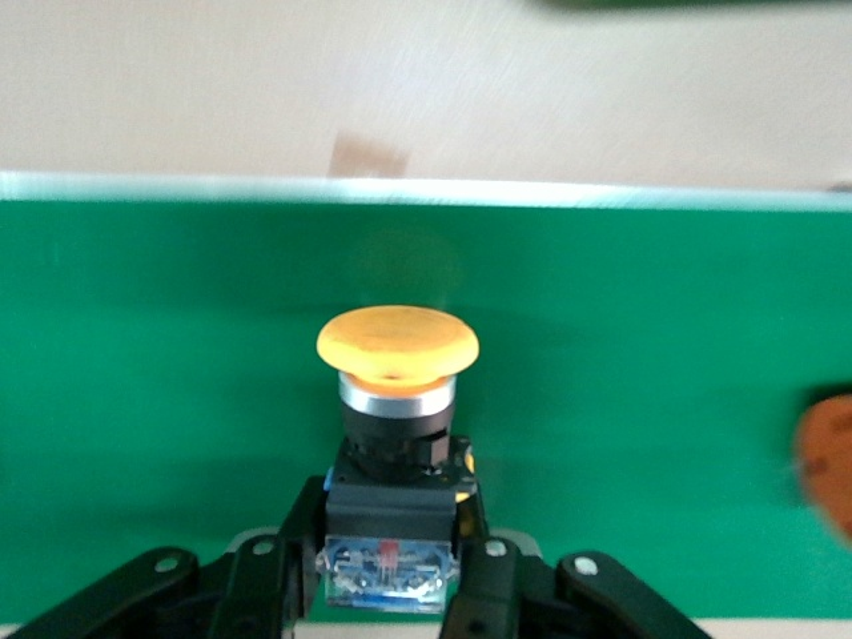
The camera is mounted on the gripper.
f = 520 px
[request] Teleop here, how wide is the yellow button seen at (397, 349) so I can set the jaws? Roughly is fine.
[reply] I'd estimate 4 cm.
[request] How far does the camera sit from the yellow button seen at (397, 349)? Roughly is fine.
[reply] The depth is 12 cm.
